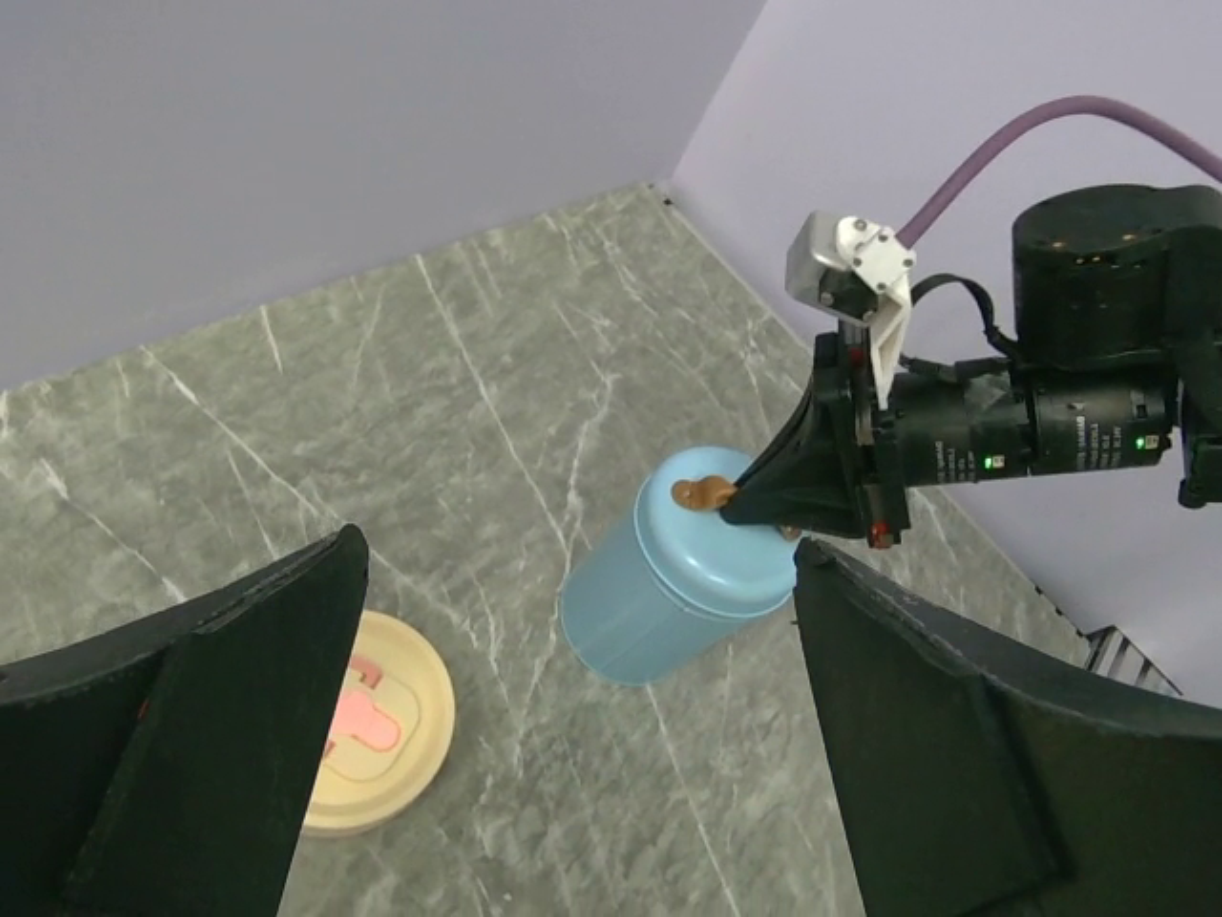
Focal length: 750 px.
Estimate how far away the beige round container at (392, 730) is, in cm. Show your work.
True size ≈ 10.6 cm
Edge pixels: (363, 830), (419, 633)
Size in pixels = √((419 − 363)² + (830 − 633)²) = 205 px
Depth = focal length × true size / size in pixels = 750 × 10.6 / 205 = 38.8 cm
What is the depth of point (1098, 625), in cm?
79.7
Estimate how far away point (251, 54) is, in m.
0.43
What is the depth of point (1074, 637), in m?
0.76
